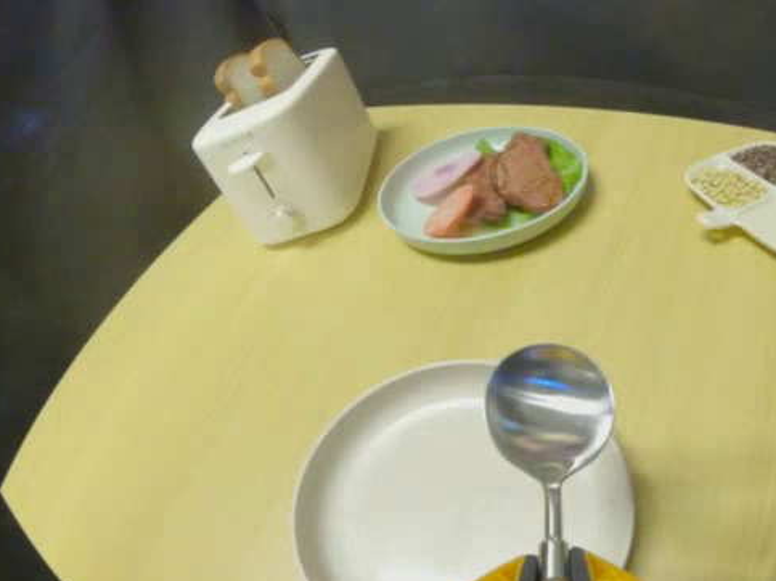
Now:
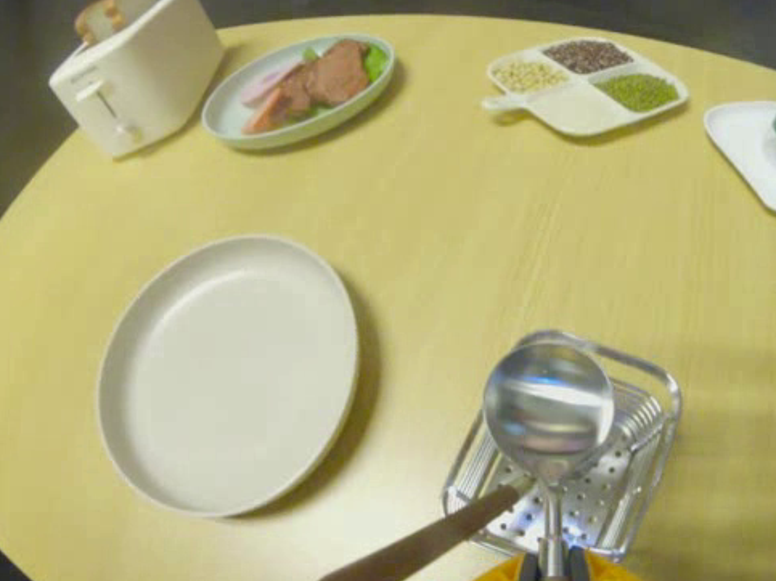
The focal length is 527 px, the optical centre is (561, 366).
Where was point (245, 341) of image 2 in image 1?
[476, 474]
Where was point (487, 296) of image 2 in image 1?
[741, 431]
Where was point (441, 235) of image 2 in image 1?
[682, 364]
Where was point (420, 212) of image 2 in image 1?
[654, 338]
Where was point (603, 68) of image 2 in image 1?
out of view
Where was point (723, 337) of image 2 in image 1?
out of view
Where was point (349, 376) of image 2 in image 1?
[621, 523]
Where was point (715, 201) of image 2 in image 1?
out of view
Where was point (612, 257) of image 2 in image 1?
out of view
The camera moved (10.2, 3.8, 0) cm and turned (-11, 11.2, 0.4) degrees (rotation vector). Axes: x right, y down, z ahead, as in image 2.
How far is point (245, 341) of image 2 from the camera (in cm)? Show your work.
Match in image 1: (476, 474)
Lens distortion: too large to triangulate
Depth by eye ≈ 32.0 cm
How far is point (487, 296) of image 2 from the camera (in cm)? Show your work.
Match in image 1: (741, 431)
Lens distortion: too large to triangulate
Depth by eye ≈ 35.3 cm
